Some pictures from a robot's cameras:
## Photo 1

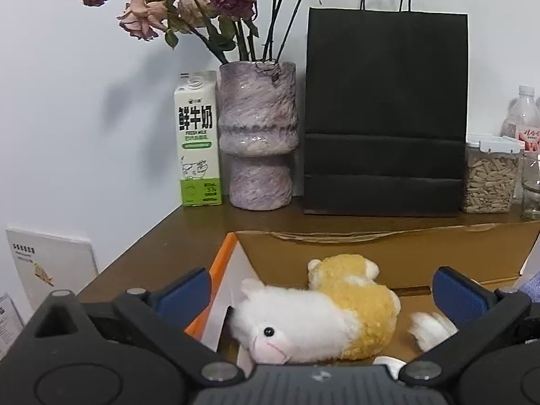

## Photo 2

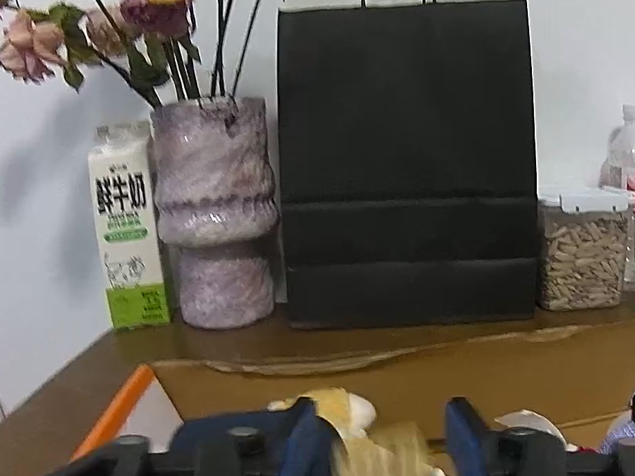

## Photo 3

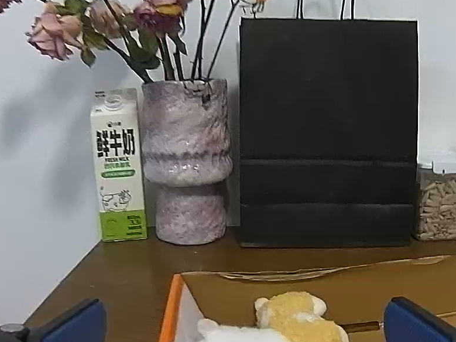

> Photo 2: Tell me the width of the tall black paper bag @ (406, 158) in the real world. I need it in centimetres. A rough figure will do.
25 cm
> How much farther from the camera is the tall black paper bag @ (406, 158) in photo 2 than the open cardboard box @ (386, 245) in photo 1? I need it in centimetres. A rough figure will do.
17 cm
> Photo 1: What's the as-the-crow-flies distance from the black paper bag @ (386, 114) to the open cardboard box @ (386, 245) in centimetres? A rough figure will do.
26 cm
